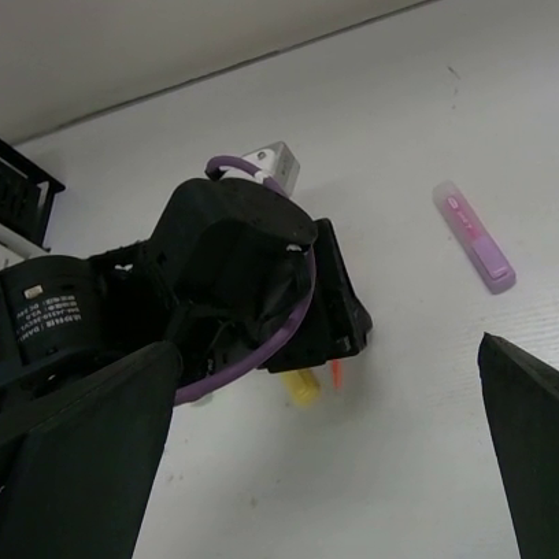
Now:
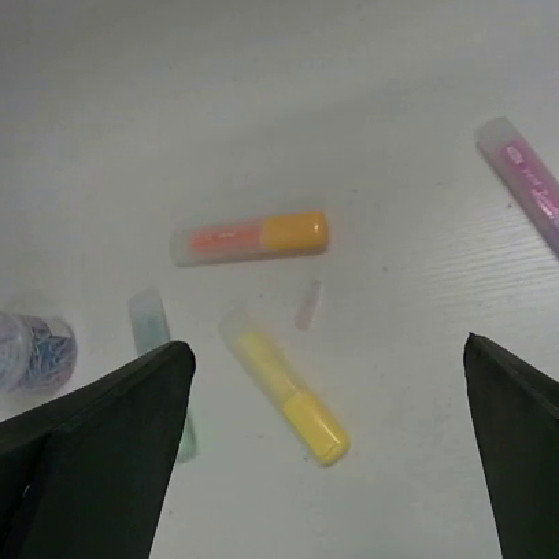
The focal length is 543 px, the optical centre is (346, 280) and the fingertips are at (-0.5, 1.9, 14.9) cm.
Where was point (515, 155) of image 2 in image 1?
[453, 203]
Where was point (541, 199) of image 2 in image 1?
[467, 231]
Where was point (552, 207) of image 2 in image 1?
[474, 236]
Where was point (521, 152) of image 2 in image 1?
[457, 201]
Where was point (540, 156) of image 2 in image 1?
[473, 206]
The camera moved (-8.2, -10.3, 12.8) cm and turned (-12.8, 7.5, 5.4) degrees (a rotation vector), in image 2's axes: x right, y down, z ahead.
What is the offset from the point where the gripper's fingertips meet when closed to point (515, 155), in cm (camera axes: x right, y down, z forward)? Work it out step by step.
Same point in image 1: (453, 203)
Lens distortion: small
Corrected for the turn = (453, 203) rotated by (12.8, -7.5, -5.4) degrees = (371, 68)
Shift in x = 371 - 515 = -144 px
Pixels from centre = 371 - 346 = 25 px
Depth = (focal length * move right - pixels from centre * move ahead) / shift = (543 * (-8.2) - 25 * 12.8) / (-144) = (-4452.6 - 320) / (-144) = -4772.6 / (-144) = 33.1 cm
Right of the camera = (x - centre x) * depth / focal length = (515 - 346) * 33.1 / 543 = 10.3 cm
Down from the camera = (y - centre y) * depth / focal length = (155 - 280) * 33.1 / 543 = -7.6 cm
From the fingertips = (right, down, depth) - fingertips = (10.3, -7.6, 33.1) - (-0.5, 1.9, 14.9) = (10.8, -9.5, 18.2) cm
Between the fingers? no
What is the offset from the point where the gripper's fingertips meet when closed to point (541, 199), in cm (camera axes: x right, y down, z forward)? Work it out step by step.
Same point in image 1: (467, 231)
Lens distortion: small
Corrected for the turn = (467, 231) rotated by (12.8, -7.5, -5.4) degrees = (387, 98)
Shift in x = 387 - 541 = -154 px
Pixels from centre = 387 - 346 = 41 px
Depth = (focal length * move right - pixels from centre * move ahead) / shift = (543 * (-8.2) - 41 * 12.8) / (-154) = (-4452.6 - 524.8) / (-154) = -4977.4 / (-154) = 32.3 cm
Right of the camera = (x - centre x) * depth / focal length = (541 - 346) * 32.3 / 543 = 11.6 cm
Down from the camera = (y - centre y) * depth / focal length = (199 - 280) * 32.3 / 543 = -4.8 cm
From the fingertips = (right, down, depth) - fingertips = (11.6, -4.8, 32.3) - (-0.5, 1.9, 14.9) = (12.1, -6.7, 17.4) cm
Between the fingers? no
